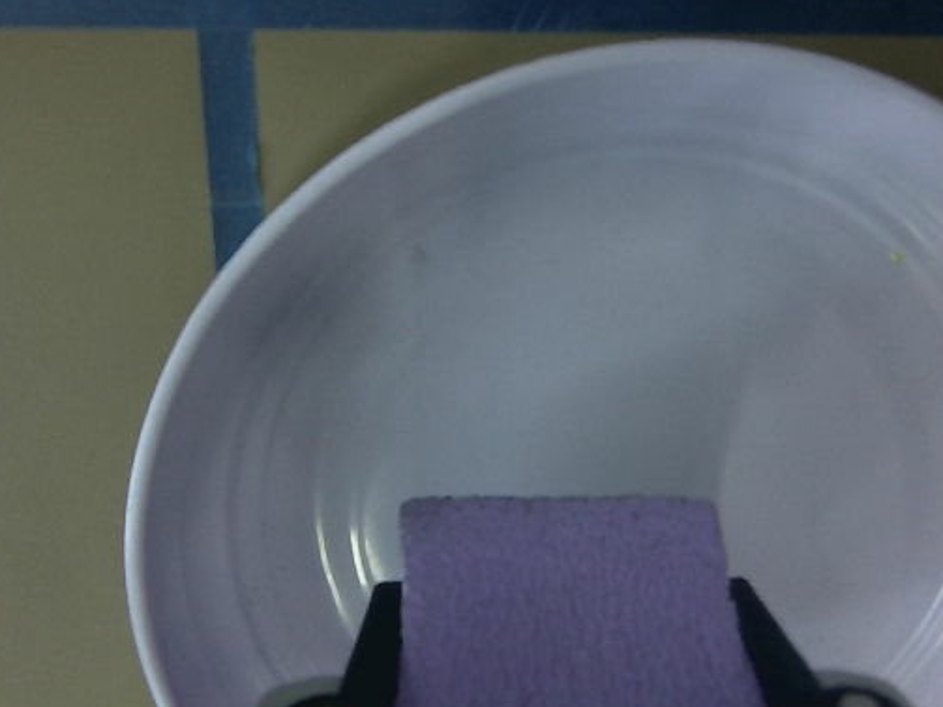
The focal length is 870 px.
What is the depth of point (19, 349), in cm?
17.5
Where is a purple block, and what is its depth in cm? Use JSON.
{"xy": [570, 627], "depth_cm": 12.1}
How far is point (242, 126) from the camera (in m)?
0.166
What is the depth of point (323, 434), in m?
0.176
